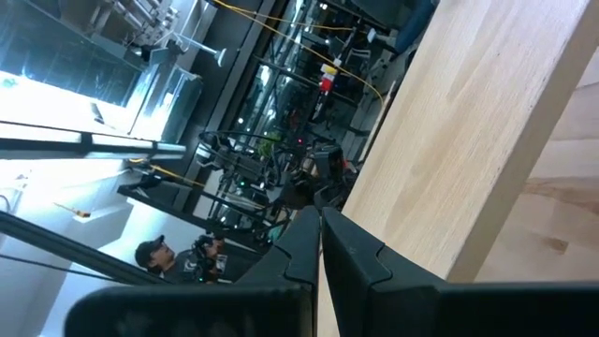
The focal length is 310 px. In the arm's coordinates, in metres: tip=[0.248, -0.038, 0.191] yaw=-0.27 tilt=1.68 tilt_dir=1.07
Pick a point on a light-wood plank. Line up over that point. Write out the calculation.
Light-wood plank: pixel (468, 140)
Where the gripper would land: (470, 283)
Gap right in the image ≈ 0.055 m
Gap up in the image ≈ 0.047 m
Image right, in the arm's axes = (cos(yaw), sin(yaw)) = (cos(-0.27), sin(-0.27)) = (0.964, -0.267)
Image up, in the arm's axes = (-sin(yaw), cos(yaw)) = (0.267, 0.964)
Move = gap right * image right + gap up * image up = 0.055 * (0.964, -0.267) + 0.047 * (0.267, 0.964) = (0.066, 0.031) m
New position = tip + move = (0.248, -0.038) + (0.066, 0.031) = (0.314, -0.007) m
Length of the move = sqrt(0.066^2 + 0.031^2) = 0.073 m
Lined up before the move (within 0.02 m)? 0.073 >= 0.02, so no
